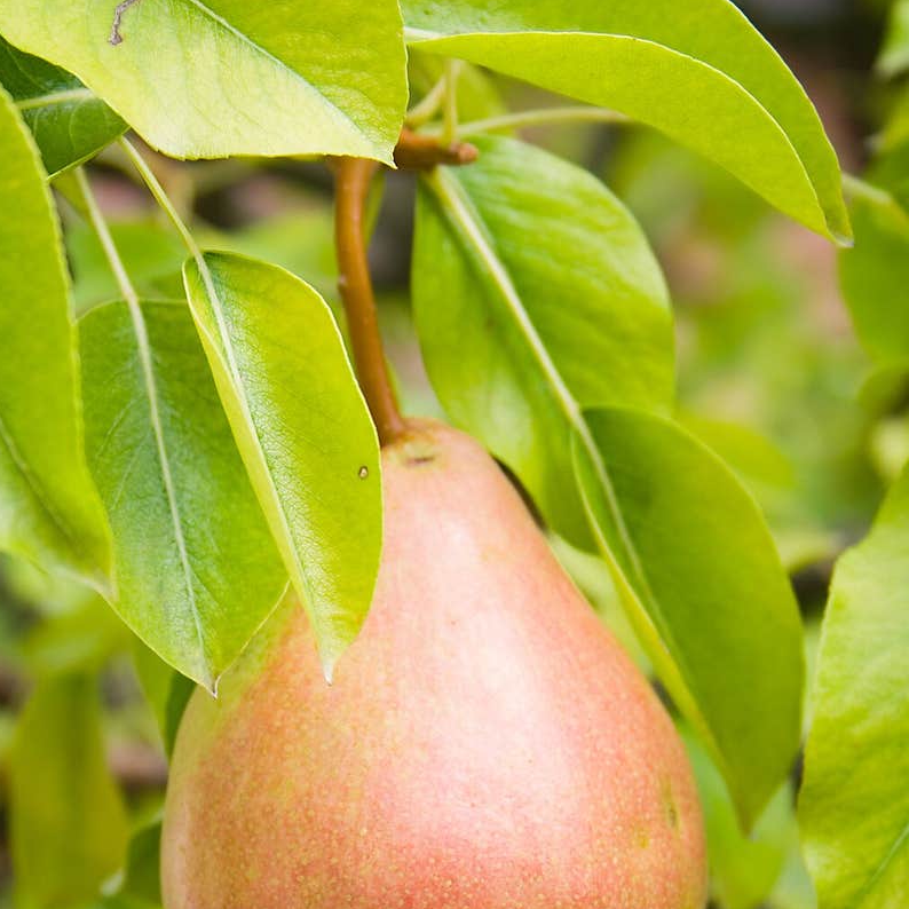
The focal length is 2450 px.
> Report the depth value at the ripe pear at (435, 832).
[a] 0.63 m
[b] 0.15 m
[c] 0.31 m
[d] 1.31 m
c
